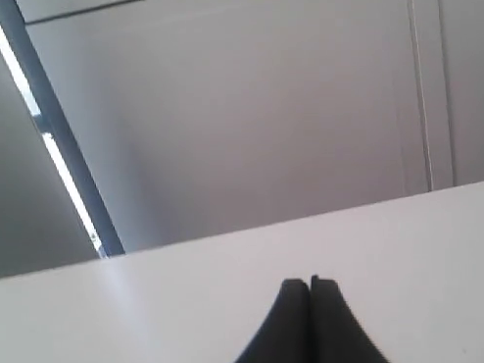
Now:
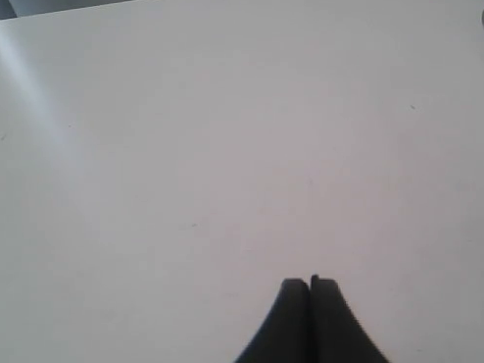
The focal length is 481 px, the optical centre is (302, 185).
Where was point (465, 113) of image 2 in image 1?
out of view
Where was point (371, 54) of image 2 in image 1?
[420, 292]
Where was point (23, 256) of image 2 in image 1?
out of view
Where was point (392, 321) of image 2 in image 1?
out of view
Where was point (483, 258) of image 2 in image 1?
out of view
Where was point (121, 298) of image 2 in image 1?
out of view
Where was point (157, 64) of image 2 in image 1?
[238, 304]
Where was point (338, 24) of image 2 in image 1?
[388, 258]
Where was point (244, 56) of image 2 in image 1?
hidden
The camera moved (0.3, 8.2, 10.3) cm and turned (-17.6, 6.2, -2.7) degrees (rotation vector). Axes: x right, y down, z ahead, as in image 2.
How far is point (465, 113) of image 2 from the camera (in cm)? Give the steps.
Match in image 1: out of view, so can't triangulate
Depth by eye ~ 38.9 cm
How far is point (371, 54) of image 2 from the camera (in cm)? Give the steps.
Match in image 1: (420, 292)
Lens distortion: small
Without the rotation = (420, 292) rotated by (17.6, -6.2, 2.7) degrees = (362, 146)
Disparity in y = 146 - 54 = 92 px
Pixels from centre = 146 - 185 = -39 px
Depth = (focal length * move down - pixels from centre * move ahead) / disparity = (481 * 8.2 - (-39) * 10.3) / 92 = (3944.2 - (-401.7)) / 92 = 4345.9 / 92 = 47.2 cm
